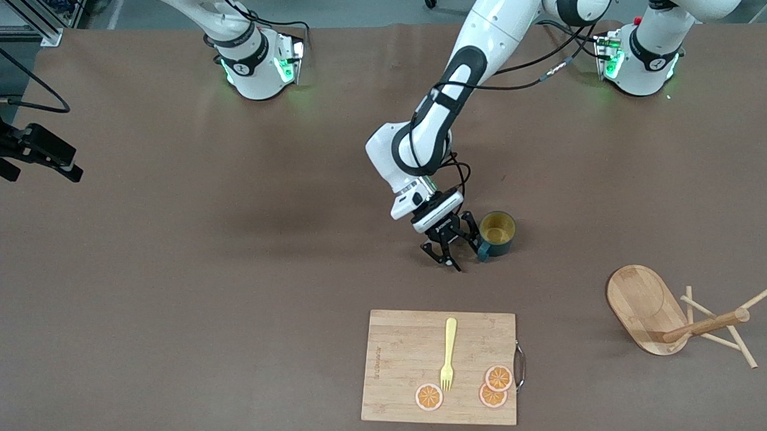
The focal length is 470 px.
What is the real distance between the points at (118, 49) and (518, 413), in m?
1.490
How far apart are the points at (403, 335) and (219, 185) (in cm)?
62.4
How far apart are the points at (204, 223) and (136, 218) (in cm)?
17.5
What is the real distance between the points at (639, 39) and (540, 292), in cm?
67.6
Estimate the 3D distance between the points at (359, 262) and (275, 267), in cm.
20.3
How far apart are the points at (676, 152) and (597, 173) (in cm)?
22.2
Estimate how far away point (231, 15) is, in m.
1.064
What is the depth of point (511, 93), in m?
1.283
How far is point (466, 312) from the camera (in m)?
1.065
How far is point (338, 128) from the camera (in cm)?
125.5
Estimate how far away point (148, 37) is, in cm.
137.9
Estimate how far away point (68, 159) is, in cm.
61.6
